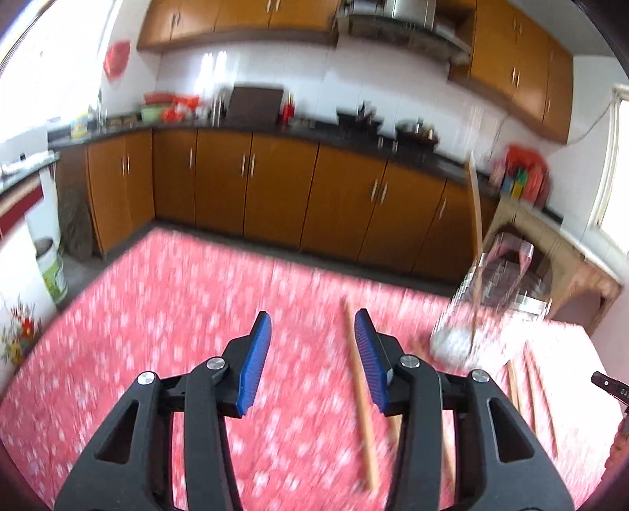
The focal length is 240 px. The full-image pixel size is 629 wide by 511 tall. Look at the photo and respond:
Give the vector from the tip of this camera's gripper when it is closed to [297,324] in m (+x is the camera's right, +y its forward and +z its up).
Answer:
(-0.020, 0.157, -0.050)

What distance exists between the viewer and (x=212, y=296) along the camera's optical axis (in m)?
0.29

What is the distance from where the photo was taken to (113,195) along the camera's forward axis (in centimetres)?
102.7

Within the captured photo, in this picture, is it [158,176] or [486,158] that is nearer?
[158,176]

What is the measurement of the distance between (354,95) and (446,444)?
1880 millimetres

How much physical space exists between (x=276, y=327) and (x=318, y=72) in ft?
5.94

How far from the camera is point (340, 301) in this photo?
0.34 m

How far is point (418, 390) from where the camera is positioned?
0.06 meters

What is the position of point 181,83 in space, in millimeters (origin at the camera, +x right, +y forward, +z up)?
(-1147, 1475, 1498)

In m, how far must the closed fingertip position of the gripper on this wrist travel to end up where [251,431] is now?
0.14

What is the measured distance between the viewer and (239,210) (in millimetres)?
1428

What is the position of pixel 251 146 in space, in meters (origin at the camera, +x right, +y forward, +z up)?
(-0.347, 1.217, 0.606)

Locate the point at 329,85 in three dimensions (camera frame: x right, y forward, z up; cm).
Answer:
(11.5, 144.6, 122.8)

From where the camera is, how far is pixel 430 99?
4.526ft

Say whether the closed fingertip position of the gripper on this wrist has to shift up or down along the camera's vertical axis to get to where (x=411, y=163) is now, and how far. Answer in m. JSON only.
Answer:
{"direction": "up", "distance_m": 0.530}

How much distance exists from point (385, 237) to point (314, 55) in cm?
141.9

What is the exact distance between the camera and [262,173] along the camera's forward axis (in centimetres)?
129.0

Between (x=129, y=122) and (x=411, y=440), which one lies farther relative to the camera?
(x=129, y=122)

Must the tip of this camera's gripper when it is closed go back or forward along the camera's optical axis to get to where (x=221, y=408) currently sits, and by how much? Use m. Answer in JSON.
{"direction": "back", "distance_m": 0.070}

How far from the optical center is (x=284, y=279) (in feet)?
1.17

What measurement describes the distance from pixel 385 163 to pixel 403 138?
0.33m

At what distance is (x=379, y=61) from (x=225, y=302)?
1.87m

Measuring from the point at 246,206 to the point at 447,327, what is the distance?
1339 mm

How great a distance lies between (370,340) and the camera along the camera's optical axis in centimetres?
9.2

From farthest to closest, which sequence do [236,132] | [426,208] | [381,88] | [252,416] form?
[381,88] → [426,208] → [236,132] → [252,416]

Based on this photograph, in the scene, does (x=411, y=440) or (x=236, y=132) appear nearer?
(x=411, y=440)

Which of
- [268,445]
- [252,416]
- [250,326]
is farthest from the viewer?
[250,326]
